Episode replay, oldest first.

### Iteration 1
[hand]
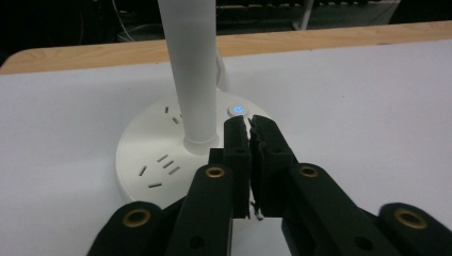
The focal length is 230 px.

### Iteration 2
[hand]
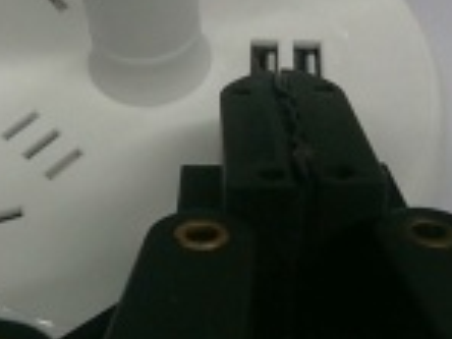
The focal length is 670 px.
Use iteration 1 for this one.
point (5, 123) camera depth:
20.8 cm
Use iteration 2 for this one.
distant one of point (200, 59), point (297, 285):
point (200, 59)
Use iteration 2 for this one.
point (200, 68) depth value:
12.9 cm
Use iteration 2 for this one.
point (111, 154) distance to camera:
12.1 cm
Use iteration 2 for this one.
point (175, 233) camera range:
7.3 cm
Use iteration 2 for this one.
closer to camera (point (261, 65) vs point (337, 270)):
point (337, 270)
